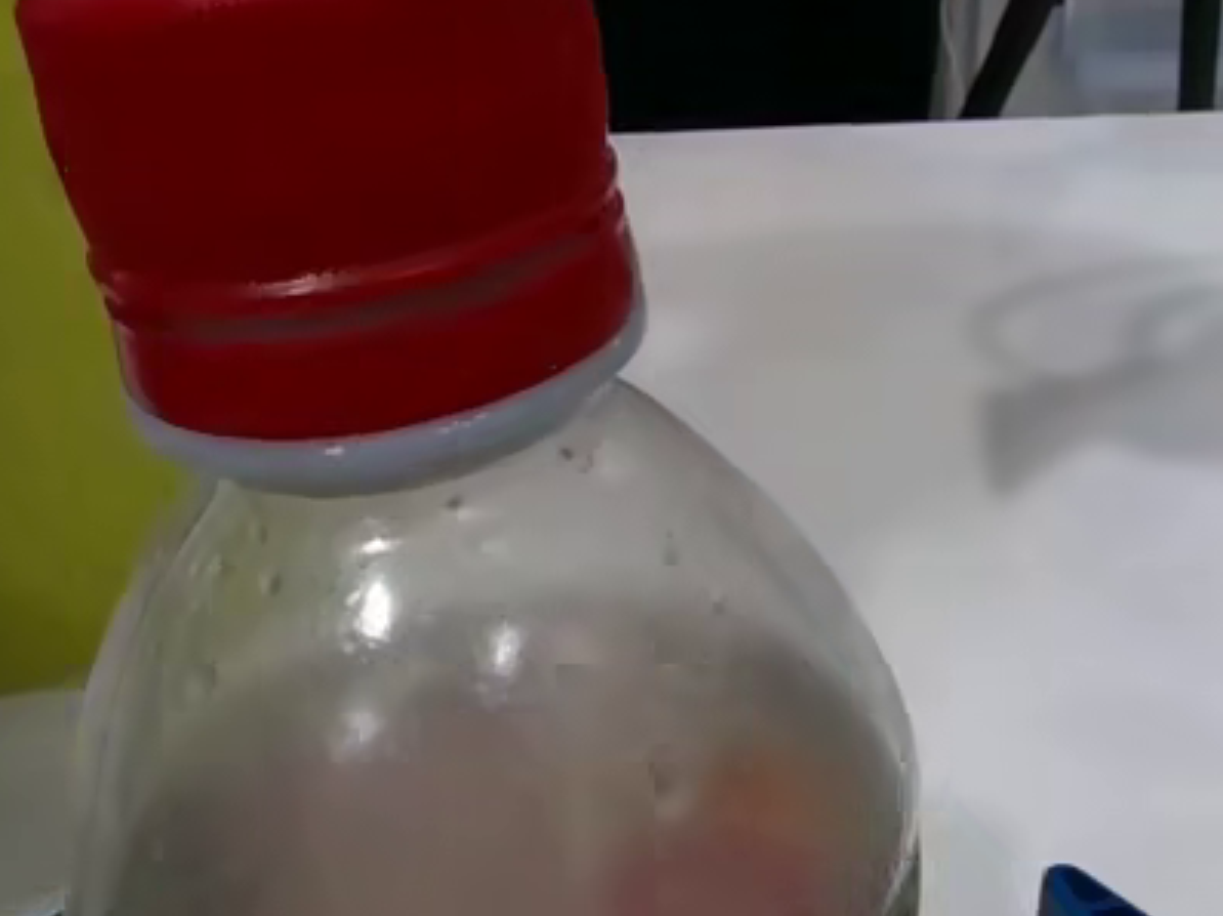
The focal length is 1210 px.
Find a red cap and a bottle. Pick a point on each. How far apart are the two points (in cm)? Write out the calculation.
Red cap: at (388, 158), depth ≈ 5.9 cm
Bottle: at (511, 877), depth ≈ 7.3 cm
Gap across the image ≈ 3.9 cm
Depth gap = 7.3 − 5.9 = 1.4 cm
Straight-line distance = √(gap across the image² + depth gap²) = √(3.9² + 1.4²) = 4.1 cm
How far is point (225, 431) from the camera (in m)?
0.07
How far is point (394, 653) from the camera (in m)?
0.07
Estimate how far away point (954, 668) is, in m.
0.32
